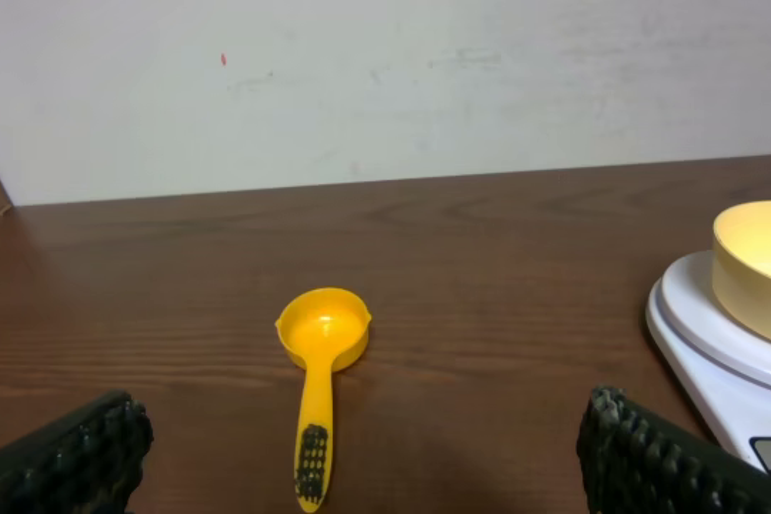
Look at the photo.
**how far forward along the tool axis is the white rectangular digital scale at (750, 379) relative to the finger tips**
0.134 m

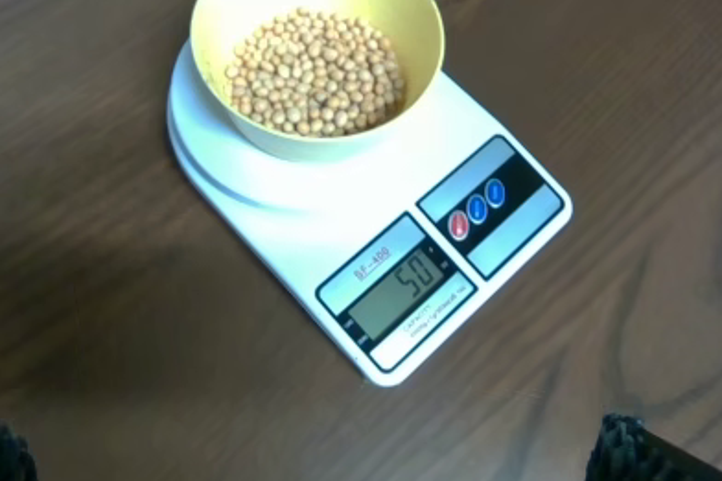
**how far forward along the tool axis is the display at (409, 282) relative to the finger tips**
0.196 m

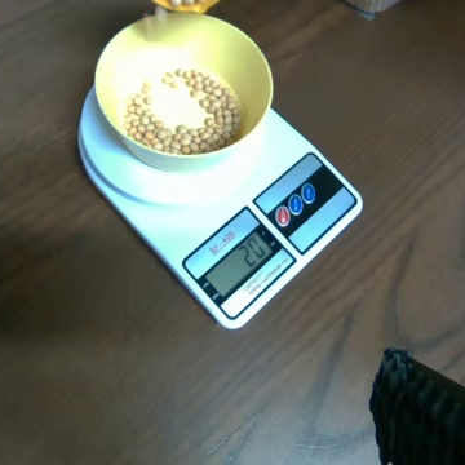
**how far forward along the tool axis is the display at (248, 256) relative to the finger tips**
0.196 m

